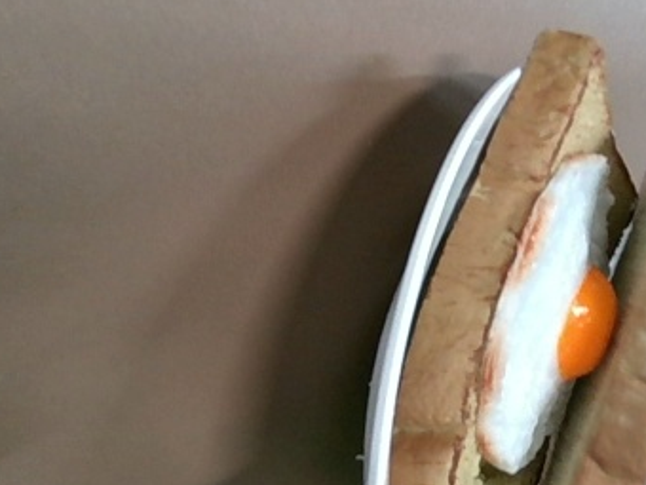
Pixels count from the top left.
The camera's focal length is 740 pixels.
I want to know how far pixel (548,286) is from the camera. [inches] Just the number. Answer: 7
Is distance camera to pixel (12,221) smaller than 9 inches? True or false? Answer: true
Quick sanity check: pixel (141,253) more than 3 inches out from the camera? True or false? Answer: true
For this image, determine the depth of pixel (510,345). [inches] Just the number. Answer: 7
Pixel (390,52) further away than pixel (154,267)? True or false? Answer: true
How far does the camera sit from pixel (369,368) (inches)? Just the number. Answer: 8
